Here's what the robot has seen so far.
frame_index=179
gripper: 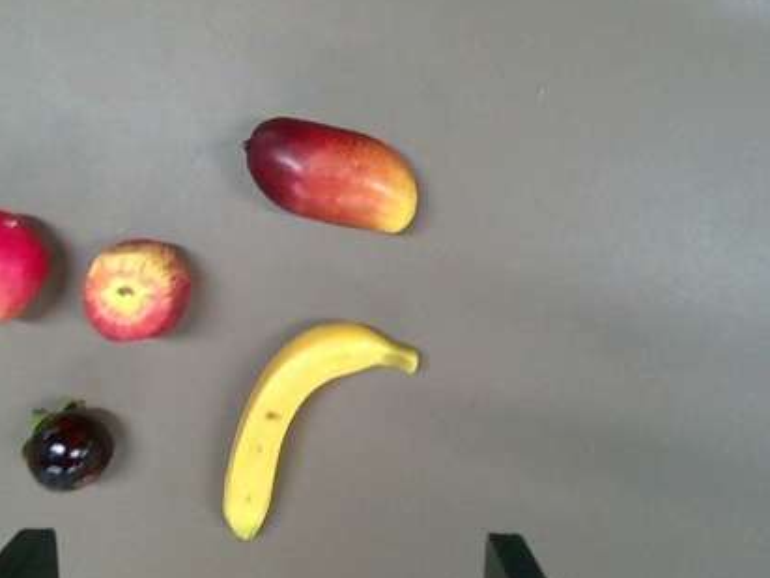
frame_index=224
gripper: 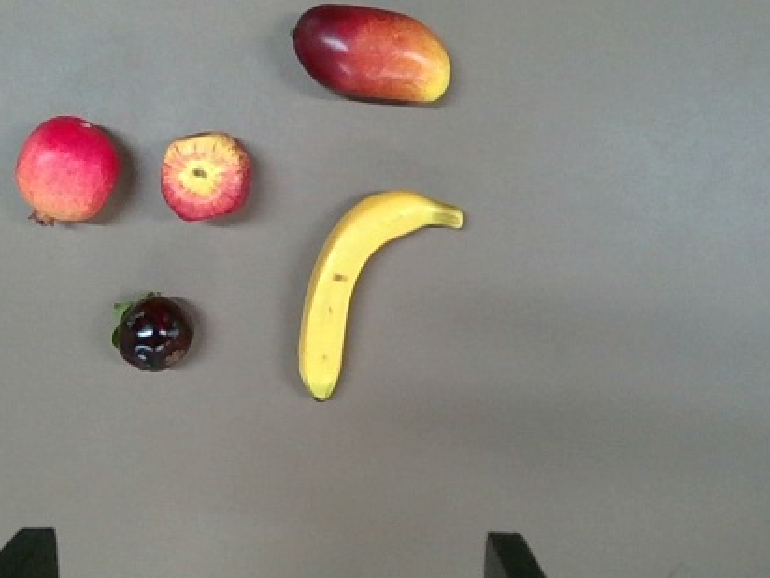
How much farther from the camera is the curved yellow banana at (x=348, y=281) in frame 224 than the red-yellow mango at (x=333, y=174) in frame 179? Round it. 10 cm
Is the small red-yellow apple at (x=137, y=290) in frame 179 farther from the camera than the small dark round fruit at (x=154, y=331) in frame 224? no
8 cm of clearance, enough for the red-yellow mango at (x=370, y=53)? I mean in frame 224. yes
